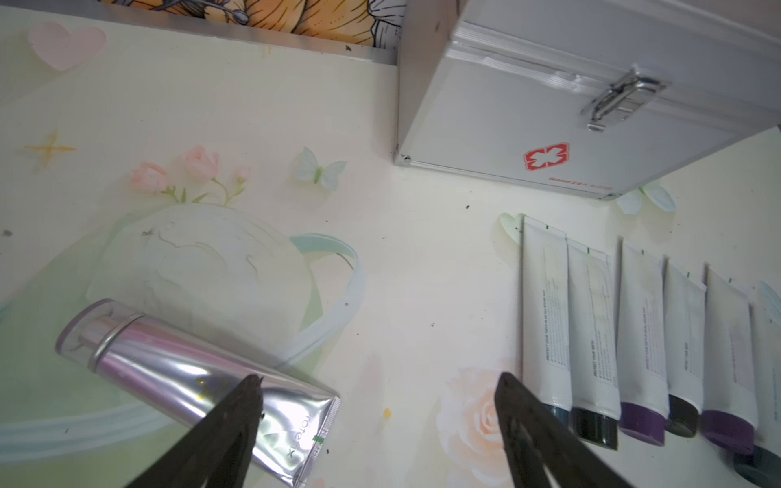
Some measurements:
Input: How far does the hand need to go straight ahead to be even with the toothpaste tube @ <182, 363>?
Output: Approx. 0.051 m.
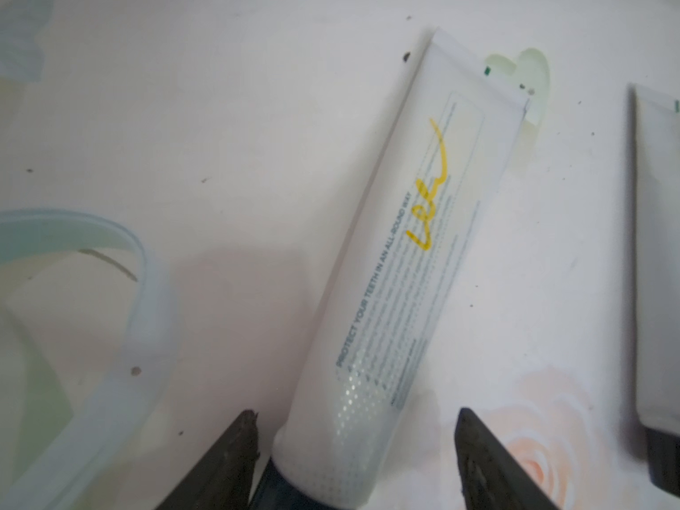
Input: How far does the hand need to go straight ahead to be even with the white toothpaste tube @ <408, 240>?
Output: Approx. 0.029 m.
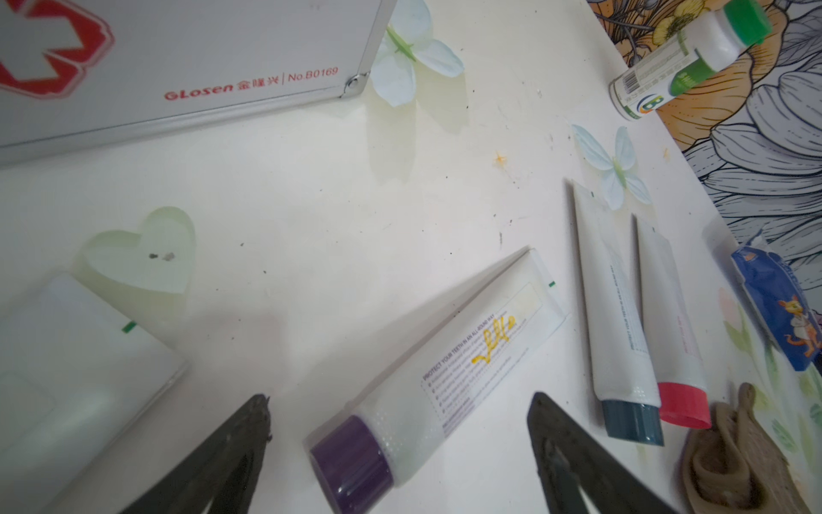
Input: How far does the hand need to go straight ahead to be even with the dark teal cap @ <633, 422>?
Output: Approx. 0.044 m.
